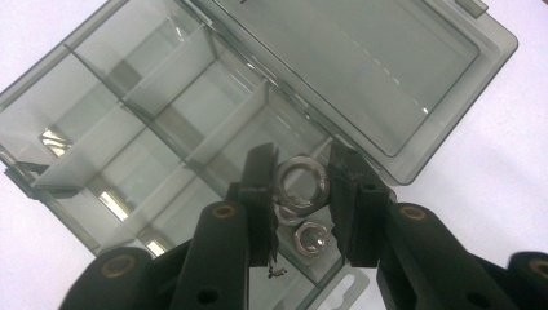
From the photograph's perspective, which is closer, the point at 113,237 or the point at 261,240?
the point at 261,240

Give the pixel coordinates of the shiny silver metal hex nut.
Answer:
(301,182)

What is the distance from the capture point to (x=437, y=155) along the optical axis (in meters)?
0.195

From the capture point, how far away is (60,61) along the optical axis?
158 millimetres

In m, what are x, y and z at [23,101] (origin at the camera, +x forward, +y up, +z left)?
(0.159, 0.030, 0.142)

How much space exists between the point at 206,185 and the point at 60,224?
0.324 ft

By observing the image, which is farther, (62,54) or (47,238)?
(47,238)

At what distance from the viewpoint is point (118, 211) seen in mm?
183

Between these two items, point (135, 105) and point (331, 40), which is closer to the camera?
point (135, 105)

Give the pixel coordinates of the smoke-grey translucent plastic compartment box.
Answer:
[194,116]

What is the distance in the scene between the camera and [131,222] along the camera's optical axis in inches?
5.86

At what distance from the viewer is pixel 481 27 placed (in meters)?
0.207

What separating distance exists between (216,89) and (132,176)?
0.081 m

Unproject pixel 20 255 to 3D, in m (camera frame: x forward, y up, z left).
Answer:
(0.180, -0.065, 0.164)

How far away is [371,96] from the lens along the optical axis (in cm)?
19.7

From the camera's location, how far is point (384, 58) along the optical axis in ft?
0.660

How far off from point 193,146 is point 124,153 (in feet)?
0.149

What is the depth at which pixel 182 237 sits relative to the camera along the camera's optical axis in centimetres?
18.3

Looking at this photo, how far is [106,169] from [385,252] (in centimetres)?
18.0
